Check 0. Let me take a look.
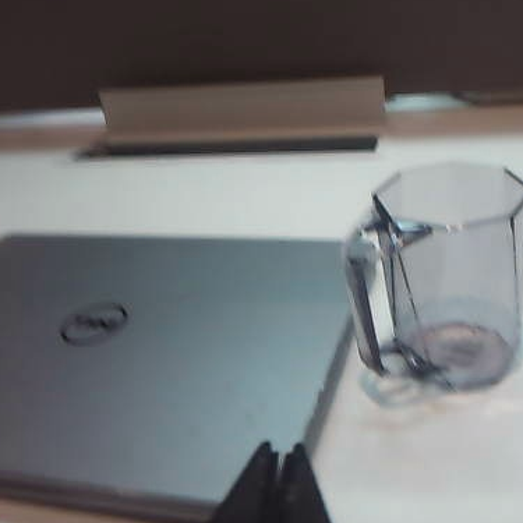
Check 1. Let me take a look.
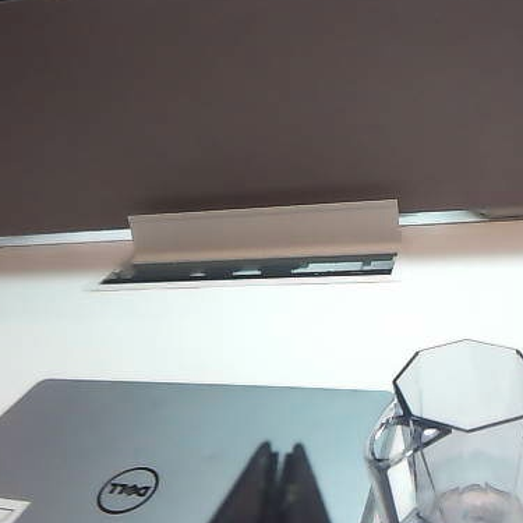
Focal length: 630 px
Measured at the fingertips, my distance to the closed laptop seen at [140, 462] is 394 millimeters.
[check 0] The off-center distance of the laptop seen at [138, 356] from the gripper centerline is 113 millimeters to the left.
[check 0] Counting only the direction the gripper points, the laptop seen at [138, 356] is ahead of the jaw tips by 209 millimeters.
